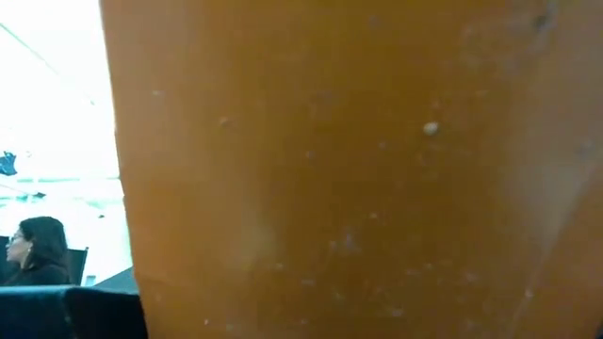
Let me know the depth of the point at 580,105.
1.6 in.

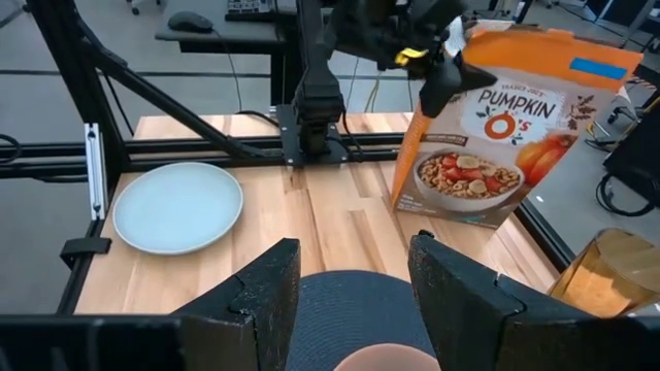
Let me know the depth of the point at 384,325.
17.7 in.

